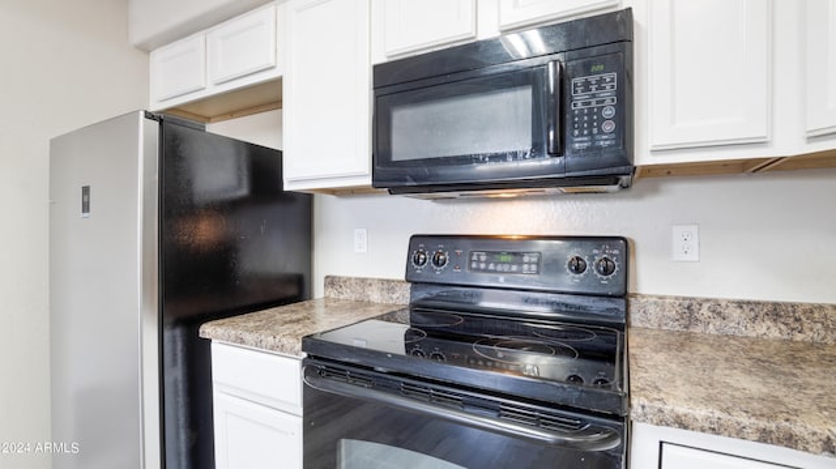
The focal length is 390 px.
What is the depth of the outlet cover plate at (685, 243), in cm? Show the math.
Endpoints: (685, 224), (685, 261)
Real span ≈ 11.6 cm
Apparent span = 261 - 224 = 37 px
Depth = focal length × real span / apparent span = 390 × 11.6 / 37 = 122.3 cm
